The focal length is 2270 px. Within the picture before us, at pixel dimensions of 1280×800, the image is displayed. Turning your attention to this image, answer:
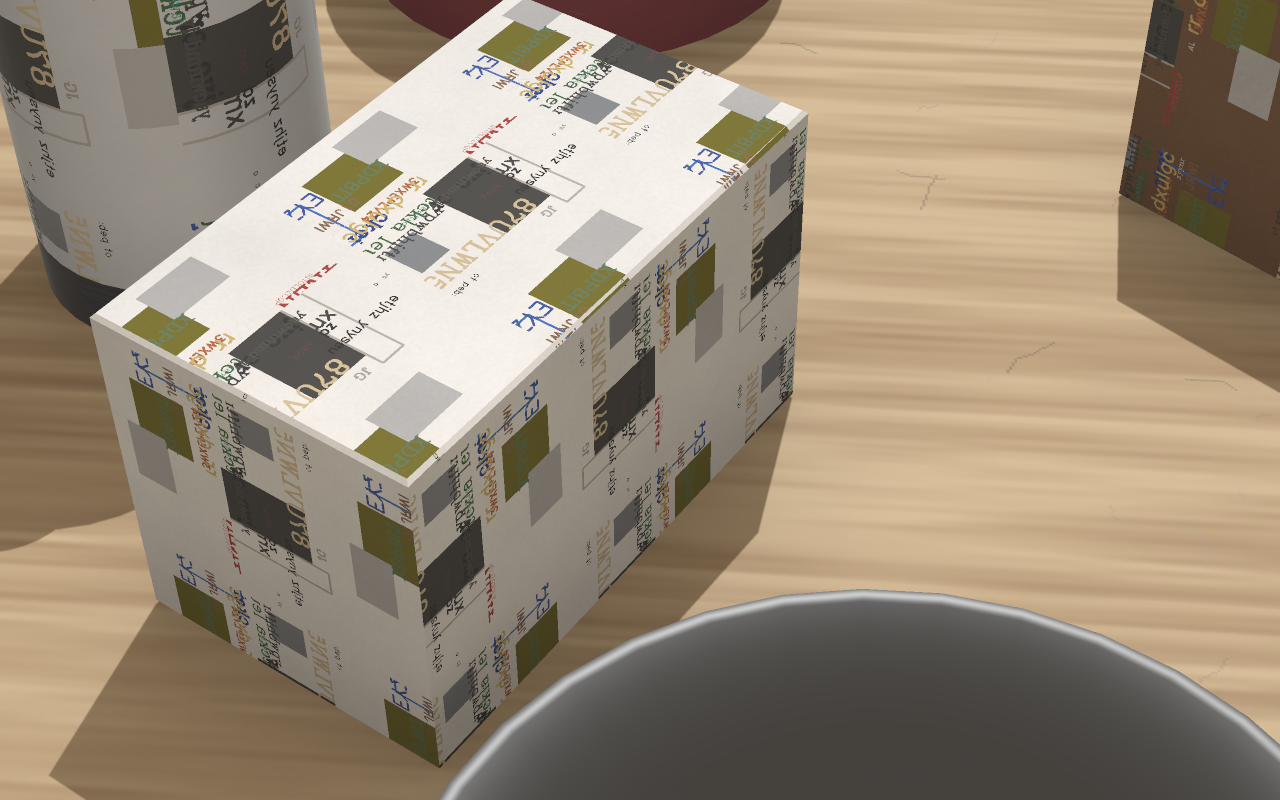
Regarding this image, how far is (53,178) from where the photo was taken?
45.9 centimetres

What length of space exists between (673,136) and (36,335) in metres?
0.157

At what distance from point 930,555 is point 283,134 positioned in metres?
0.156

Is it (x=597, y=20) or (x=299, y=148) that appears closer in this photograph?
(x=299, y=148)

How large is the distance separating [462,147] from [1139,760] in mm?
161

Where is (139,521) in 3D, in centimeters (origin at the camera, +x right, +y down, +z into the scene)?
(-9.2, 2.2, 41.5)

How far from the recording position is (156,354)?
374 millimetres

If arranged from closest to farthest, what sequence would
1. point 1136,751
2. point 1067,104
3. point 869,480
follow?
point 1136,751 < point 869,480 < point 1067,104

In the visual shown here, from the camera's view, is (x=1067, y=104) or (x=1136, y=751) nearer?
(x=1136, y=751)

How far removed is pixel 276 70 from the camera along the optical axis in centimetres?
45.1

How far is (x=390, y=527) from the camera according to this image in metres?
0.362

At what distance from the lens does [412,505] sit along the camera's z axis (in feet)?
1.165

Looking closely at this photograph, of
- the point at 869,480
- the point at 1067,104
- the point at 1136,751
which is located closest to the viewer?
the point at 1136,751

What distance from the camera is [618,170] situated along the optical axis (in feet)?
1.334

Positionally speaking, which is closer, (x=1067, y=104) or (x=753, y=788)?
(x=753, y=788)

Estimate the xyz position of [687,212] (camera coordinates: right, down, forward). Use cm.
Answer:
(0.8, -3.3, 39.8)

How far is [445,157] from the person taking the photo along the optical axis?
16.13 inches

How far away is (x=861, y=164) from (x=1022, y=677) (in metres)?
0.167

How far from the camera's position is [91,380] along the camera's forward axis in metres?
0.475

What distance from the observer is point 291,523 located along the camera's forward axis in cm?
38.1

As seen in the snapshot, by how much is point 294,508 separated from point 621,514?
7.1 cm

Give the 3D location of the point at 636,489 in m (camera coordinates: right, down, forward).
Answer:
(-0.001, 0.017, 0.424)

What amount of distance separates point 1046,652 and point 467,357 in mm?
114
